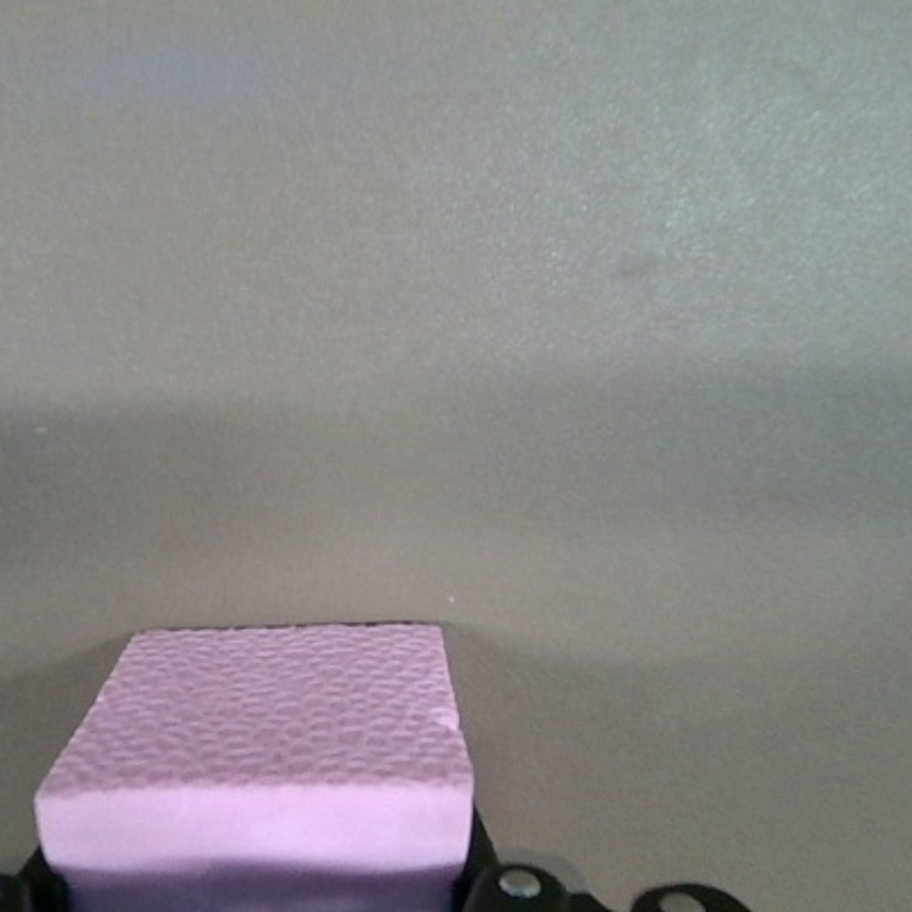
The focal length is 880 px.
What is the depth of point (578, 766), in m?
0.181
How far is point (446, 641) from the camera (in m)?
0.176
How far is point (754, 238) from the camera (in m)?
0.164
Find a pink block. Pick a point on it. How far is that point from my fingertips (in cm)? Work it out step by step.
Where the fingertips would meet: at (278, 797), depth: about 16.4 cm
Pink block: at (252, 809), depth: about 11.0 cm
Ahead = object depth - fingertip depth = 11.0 - 16.4 = -5.4 cm
Right of the fingertips: about 0.0 cm
Down from the fingertips: about -1.8 cm
Distance = sqrt(ahead^2 + right^2 + down^2) = sqrt((-5.4)^2 + 0.0^2 + (-1.8)^2) = 5.7 cm
